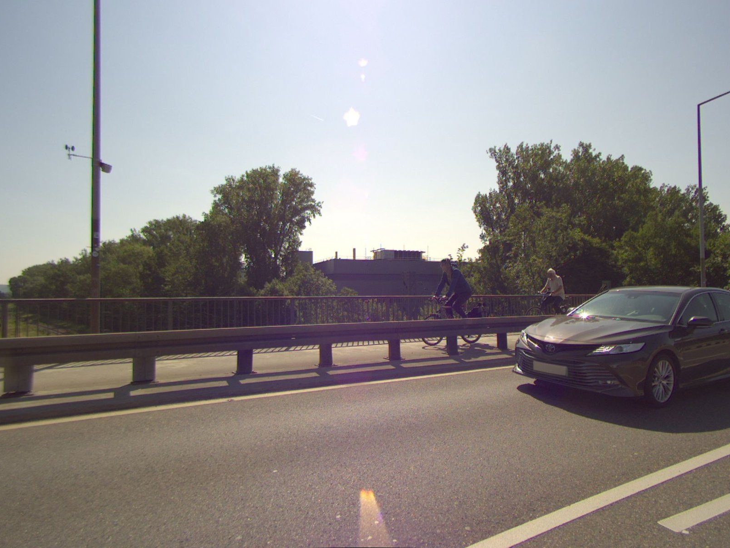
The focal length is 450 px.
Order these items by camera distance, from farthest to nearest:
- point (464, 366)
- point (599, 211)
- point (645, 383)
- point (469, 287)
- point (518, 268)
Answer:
point (599, 211), point (518, 268), point (469, 287), point (464, 366), point (645, 383)

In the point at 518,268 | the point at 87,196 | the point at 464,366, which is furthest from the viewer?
the point at 518,268

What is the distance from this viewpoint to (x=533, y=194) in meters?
71.6

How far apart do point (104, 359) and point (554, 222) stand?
50483mm

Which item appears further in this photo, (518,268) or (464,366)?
(518,268)

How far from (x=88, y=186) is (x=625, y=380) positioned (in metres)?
9.17

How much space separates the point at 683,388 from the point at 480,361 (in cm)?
302

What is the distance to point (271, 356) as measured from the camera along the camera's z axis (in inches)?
326

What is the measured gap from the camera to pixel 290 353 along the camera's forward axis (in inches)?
339

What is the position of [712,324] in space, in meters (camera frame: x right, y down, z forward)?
(4.82, 0.67, 6.21)

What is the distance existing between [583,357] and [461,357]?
2.30 meters

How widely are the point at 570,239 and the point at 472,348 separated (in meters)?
49.0

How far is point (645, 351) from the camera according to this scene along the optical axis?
18.8 ft

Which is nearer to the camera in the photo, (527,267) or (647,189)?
(527,267)

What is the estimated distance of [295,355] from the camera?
842 centimetres

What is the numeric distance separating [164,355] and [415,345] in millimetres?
5545

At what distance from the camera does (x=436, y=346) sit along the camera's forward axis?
31.5 feet

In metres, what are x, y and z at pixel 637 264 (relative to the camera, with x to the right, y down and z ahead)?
(28.68, -0.94, 47.06)

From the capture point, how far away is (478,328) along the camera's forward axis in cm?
859

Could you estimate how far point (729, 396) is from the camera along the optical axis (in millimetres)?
6075

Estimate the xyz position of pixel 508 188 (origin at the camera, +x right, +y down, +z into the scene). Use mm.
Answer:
(24416, -13972, 76281)

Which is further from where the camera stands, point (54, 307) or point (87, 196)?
point (87, 196)

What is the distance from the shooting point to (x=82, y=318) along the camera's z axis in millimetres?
7907
